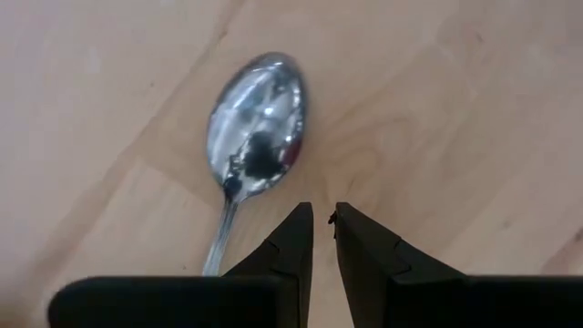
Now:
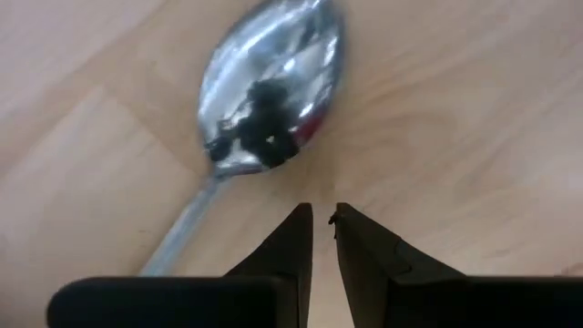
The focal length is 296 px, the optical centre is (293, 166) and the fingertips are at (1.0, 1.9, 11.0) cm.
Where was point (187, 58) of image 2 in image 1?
[194, 127]
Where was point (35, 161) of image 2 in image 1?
[102, 224]
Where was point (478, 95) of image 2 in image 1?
[419, 98]
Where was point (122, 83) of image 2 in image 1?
[155, 154]
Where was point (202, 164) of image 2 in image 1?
[221, 200]
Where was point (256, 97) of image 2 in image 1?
[249, 138]
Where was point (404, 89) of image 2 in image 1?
[359, 107]
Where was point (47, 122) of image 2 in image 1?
[108, 194]
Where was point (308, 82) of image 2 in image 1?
[285, 121]
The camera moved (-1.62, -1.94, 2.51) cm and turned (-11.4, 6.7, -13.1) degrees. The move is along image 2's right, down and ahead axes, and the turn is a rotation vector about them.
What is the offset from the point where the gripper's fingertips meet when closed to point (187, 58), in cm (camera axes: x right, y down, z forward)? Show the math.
In image 1: (194, 127)
Lens distortion: small
With the camera's turn undone = (194, 127) rotated by (11.4, -6.7, 13.1) degrees = (167, 33)
Parallax in y = 33 − 58 = -25 px
Pixels from centre = 33 − 166 = -133 px
Depth = (focal length × move down − pixels from centre × move ahead) / parallax = (296 × (-1.94) − (-133) × 2.51) / (-25) = (-574.24 − (-333.83)) / (-25) = -240.41 / (-25) = 9.6 cm
Right of the camera = (x − centre x) × depth / focal length = (187 − 293) × 9.6 / 296 = -3.4 cm
Down from the camera = (y − centre y) × depth / focal length = (58 − 166) × 9.6 / 296 = -3.5 cm
From the fingertips = (right, down, depth) − fingertips = (-3.4, -3.5, 9.6) − (1.0, 1.9, 11.0) = (-4.4, -5.4, -1.4) cm
Between the fingers? no
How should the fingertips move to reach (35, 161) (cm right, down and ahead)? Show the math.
In image 1: (102, 224)
Lens distortion: small
With the camera's turn undone = (102, 224) rotated by (11.4, -6.7, 13.1) degrees = (48, 115)
Parallax in y = 115 − 161 = -46 px
Pixels from centre = 115 − 166 = -51 px
Depth = (focal length × move down − pixels from centre × move ahead) / parallax = (296 × (-1.94) − (-51) × 2.51) / (-46) = (-574.24 − (-128.01)) / (-46) = -446.23 / (-46) = 9.7 cm
Right of the camera = (x − centre x) × depth / focal length = (35 − 293) × 9.7 / 296 = -8.5 cm
Down from the camera = (y − centre y) × depth / focal length = (161 − 166) × 9.7 / 296 = -0.2 cm
From the fingertips = (right, down, depth) − fingertips = (-8.5, -0.2, 9.7) − (1.0, 1.9, 11.0) = (-9.5, -2.1, -1.3) cm
Between the fingers? no
